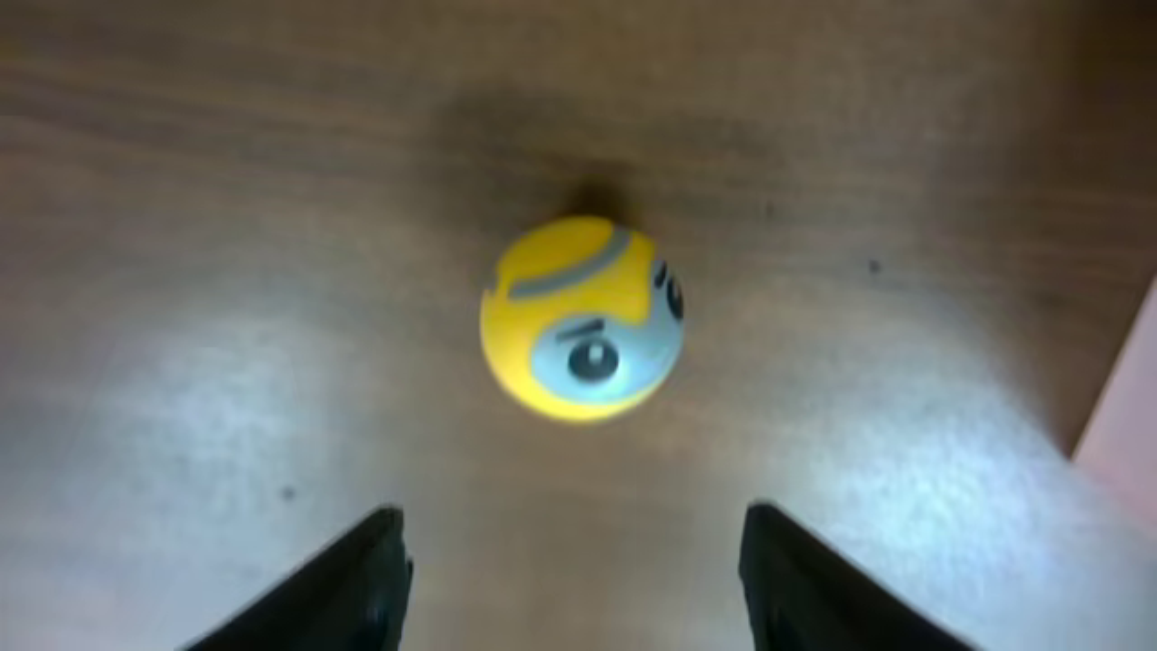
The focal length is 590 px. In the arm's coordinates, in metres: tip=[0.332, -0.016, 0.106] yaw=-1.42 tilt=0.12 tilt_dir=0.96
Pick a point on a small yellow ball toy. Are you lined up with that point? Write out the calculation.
Small yellow ball toy: pixel (584, 295)
Going straight down, the gripper lands at: (597, 377)
Offset right in the picture ≈ -0.004 m
Offset up in the picture ≈ 0.020 m
Picture right, in the arm's axes = (cos(yaw), sin(yaw)) = (cos(-1.42), sin(-1.42)) = (0.150, -0.989)
Picture up, in the arm's axes = (-sin(yaw), cos(yaw)) = (0.989, 0.150)
Move = offset right × picture right + offset up × picture up = -0.004 × (0.150, -0.989) + 0.020 × (0.989, 0.150) = (0.019, 0.007) m
New position = tip + move = (0.332, -0.016) + (0.019, 0.007) = (0.351, -0.009) m
Length of the move = √(0.019² + 0.007²) = 0.02025 m
Lined up (within 0.02 m)? 0.02025 ≥ 0.02, so no
